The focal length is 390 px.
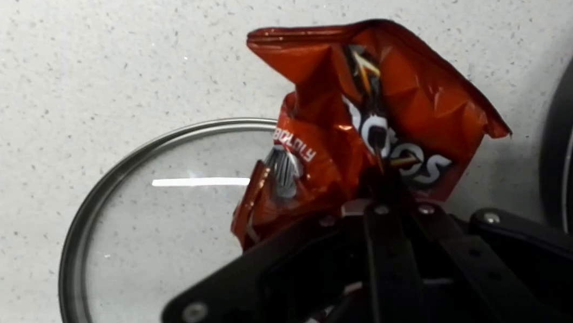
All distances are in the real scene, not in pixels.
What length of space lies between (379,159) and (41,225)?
0.866 feet

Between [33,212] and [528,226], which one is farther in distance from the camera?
[33,212]

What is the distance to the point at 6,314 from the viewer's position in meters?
0.321

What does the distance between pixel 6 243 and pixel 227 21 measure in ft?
0.756

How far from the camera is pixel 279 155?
0.527ft

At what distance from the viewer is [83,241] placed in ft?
0.975

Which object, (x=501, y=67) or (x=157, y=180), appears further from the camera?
(x=157, y=180)

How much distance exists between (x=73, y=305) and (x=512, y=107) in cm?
34.1

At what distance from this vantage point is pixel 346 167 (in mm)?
154

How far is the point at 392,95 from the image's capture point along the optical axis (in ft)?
0.497

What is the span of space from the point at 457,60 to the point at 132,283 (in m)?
0.277

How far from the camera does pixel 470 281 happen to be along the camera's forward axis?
84mm

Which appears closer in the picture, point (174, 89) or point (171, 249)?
point (174, 89)

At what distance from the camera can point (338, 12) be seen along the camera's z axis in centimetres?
24.0

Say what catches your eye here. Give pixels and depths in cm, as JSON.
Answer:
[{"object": "bag", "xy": [425, 89], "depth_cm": 14.9}]

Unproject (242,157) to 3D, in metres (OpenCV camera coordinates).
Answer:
(-0.030, -0.003, 0.270)

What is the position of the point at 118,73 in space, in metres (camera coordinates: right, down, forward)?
(-0.110, -0.058, 0.264)

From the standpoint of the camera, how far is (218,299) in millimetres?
90
